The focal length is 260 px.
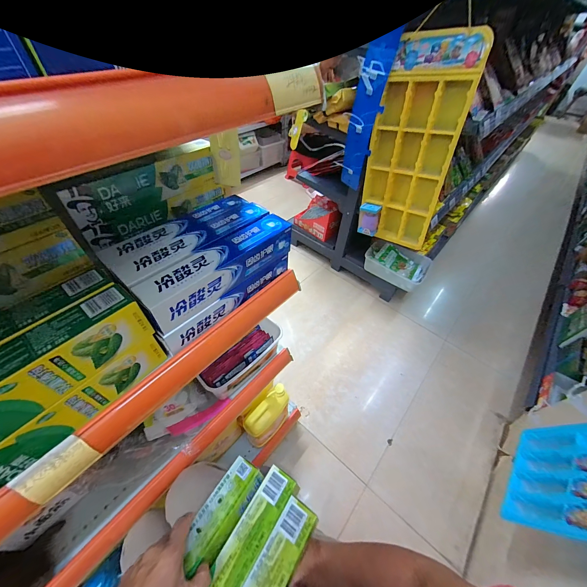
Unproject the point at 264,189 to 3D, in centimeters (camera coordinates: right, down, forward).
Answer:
(-21.6, -76.4, 190.0)

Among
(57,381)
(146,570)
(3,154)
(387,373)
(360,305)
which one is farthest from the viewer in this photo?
(360,305)

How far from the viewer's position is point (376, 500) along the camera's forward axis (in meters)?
0.86

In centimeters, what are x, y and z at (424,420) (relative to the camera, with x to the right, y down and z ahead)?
(55.7, 53.7, 109.7)

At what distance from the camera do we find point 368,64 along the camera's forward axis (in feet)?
2.23

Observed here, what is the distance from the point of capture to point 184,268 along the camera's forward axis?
315 mm

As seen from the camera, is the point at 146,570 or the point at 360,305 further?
the point at 360,305

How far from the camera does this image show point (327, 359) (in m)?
1.31

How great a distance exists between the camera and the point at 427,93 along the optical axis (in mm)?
663

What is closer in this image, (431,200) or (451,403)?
(431,200)

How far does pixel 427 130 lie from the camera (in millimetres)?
725

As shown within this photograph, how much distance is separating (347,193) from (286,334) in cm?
78.8

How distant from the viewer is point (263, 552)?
32.2 centimetres

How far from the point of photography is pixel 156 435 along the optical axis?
0.45m

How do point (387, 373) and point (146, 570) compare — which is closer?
point (146, 570)

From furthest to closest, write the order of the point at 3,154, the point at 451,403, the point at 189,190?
the point at 451,403
the point at 189,190
the point at 3,154

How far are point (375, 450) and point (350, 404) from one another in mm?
200

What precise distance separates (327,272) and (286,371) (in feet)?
2.30

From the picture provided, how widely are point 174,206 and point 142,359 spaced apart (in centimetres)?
24.0

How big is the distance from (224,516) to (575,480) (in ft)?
2.10

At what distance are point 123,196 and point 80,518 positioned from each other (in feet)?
1.83

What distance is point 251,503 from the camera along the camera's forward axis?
1.181 ft

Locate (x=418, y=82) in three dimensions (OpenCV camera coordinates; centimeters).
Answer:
(31.8, -53.5, 65.7)
